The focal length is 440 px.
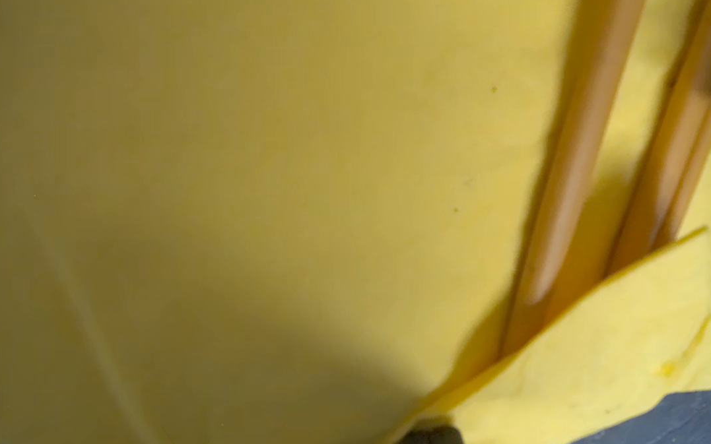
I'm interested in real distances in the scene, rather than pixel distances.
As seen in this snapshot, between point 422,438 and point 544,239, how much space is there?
1.72 inches

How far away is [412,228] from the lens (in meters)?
0.072

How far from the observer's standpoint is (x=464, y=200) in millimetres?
74

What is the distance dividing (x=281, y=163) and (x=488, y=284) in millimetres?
46

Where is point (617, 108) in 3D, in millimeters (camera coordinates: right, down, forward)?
(50, -20, 78)

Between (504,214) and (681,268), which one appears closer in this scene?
(504,214)

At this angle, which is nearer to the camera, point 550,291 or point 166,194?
point 166,194

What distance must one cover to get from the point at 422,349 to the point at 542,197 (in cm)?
3.5

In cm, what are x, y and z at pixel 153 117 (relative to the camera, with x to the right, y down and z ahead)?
(-2.3, -1.2, 5.6)

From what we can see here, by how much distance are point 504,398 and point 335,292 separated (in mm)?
48

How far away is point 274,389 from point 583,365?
7.0 centimetres

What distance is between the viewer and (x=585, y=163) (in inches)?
2.93

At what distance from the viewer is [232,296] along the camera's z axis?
0.068m

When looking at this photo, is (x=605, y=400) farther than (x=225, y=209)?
Yes

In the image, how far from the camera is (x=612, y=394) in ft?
0.365

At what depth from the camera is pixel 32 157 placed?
54mm

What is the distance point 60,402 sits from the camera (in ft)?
0.214

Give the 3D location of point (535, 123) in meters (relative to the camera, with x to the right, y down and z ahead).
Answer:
(0.031, -0.016, 0.072)

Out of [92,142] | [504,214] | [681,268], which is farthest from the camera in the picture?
[681,268]

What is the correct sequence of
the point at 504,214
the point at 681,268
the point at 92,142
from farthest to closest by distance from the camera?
1. the point at 681,268
2. the point at 504,214
3. the point at 92,142

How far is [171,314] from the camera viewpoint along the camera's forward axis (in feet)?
0.219

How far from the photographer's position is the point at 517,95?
6.9cm

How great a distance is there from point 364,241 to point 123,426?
0.136ft
